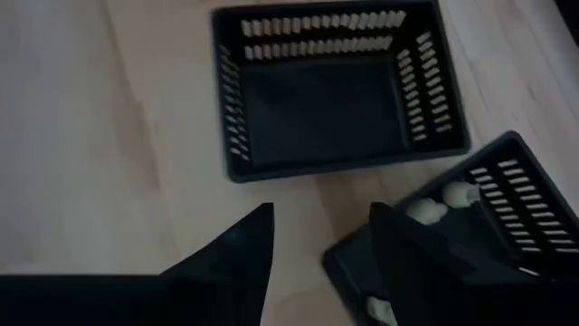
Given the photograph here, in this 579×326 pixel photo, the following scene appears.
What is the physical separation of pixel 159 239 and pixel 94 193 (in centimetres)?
5.8

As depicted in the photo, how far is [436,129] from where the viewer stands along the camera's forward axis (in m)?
0.21

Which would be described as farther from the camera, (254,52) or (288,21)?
(254,52)

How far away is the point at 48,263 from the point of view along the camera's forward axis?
203mm

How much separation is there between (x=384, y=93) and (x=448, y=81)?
5.4 centimetres

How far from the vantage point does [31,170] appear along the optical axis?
0.21 meters

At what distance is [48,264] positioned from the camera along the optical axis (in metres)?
0.20

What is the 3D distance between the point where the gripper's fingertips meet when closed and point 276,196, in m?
0.12

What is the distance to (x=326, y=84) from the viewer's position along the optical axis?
241 millimetres

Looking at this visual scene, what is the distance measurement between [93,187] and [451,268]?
235mm

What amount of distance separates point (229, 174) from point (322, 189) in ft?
0.28

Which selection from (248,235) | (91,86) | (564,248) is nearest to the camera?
(248,235)

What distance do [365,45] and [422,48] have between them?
0.140 ft

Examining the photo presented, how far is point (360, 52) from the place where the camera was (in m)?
0.24

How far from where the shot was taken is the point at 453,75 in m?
0.20

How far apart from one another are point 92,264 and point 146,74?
5.73 inches

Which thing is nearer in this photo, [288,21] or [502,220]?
[288,21]

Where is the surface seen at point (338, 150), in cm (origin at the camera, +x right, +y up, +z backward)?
(3.7, 1.0, -23.4)

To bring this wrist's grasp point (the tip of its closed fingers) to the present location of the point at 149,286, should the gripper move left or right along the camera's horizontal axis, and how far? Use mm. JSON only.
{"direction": "left", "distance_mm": 28}

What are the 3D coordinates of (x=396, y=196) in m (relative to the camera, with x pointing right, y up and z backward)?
(0.083, -0.026, -0.234)

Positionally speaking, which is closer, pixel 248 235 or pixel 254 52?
pixel 248 235

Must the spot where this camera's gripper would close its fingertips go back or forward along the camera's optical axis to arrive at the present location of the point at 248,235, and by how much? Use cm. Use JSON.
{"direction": "back", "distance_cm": 3.1}

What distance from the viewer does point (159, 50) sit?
0.771ft

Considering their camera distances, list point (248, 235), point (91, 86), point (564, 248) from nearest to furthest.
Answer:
point (248, 235) → point (564, 248) → point (91, 86)

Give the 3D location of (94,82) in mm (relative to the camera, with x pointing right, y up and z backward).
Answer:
(-153, 63, -226)

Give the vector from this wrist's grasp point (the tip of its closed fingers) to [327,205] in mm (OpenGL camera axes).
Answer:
(16, -13, -118)

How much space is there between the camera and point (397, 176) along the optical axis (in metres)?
0.24
